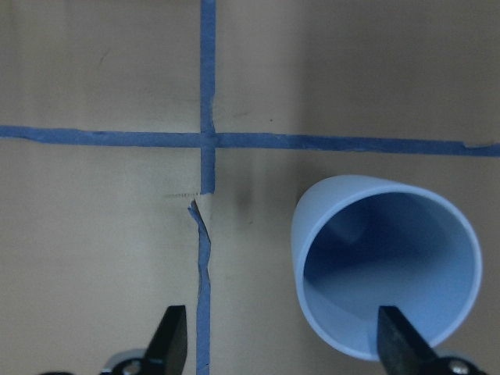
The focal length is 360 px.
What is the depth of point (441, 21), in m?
0.237
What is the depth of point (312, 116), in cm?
24.7
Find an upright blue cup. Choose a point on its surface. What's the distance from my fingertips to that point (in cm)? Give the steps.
Where the fingertips would meet: at (280, 318), depth ~ 16.0 cm
Upright blue cup: at (387, 258), depth ~ 22.7 cm
Ahead = object depth - fingertip depth = 22.7 - 16.0 = 6.7 cm
Right of the fingertips ~ 7.2 cm
Down from the fingertips ~ -1.4 cm
Distance = sqrt(ahead**2 + right**2 + down**2) = sqrt(6.7**2 + 7.2**2 + (-1.4)**2) = 9.9 cm
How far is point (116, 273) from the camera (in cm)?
26.5
